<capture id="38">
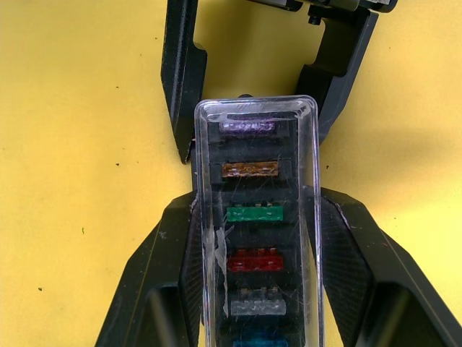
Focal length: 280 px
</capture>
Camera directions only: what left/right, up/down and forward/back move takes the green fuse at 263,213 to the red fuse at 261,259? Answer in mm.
1 to the left, 15 down, 1 back
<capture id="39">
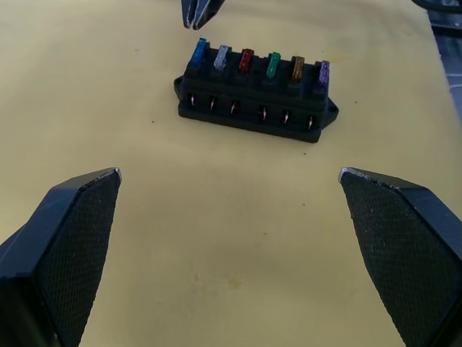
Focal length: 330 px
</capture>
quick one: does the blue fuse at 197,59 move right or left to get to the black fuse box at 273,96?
right
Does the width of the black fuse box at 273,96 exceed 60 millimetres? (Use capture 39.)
No
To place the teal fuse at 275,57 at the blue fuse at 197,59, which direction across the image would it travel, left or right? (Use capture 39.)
left
